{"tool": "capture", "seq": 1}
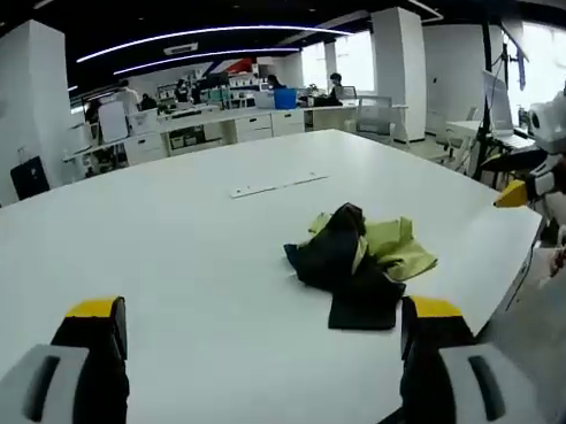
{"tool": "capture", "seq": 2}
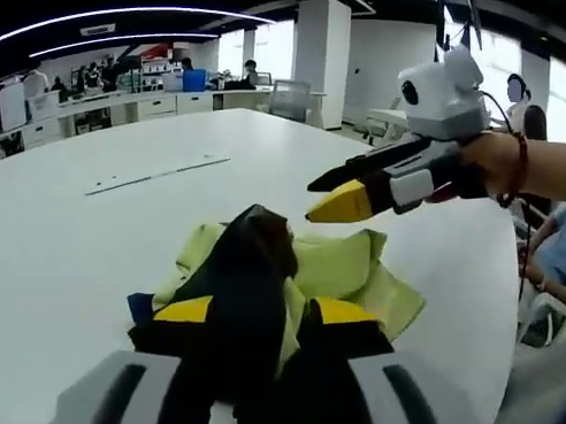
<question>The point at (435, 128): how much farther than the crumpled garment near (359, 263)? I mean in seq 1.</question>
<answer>about 390.5 centimetres</answer>
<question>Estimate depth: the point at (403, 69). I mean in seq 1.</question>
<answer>about 338.7 centimetres</answer>
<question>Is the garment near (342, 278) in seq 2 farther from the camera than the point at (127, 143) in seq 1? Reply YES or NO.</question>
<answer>NO</answer>
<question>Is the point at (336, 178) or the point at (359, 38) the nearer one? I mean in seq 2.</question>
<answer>the point at (336, 178)</answer>
